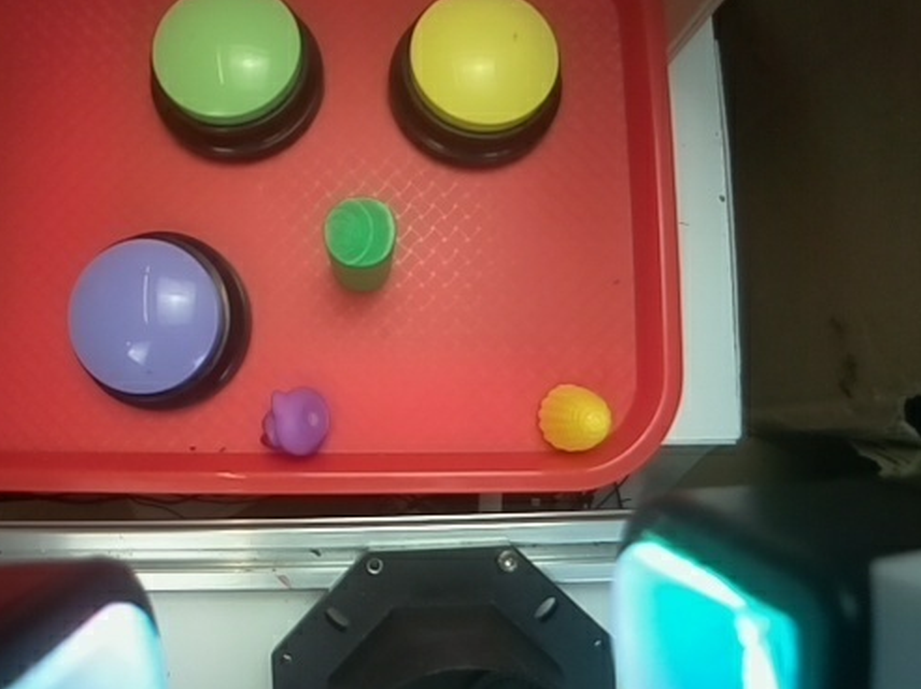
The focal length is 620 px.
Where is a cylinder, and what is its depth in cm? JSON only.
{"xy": [361, 243], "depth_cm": 24.5}
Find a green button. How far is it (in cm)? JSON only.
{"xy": [230, 58], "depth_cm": 27.9}
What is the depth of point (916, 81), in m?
0.25
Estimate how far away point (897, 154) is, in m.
0.26
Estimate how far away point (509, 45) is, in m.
0.27
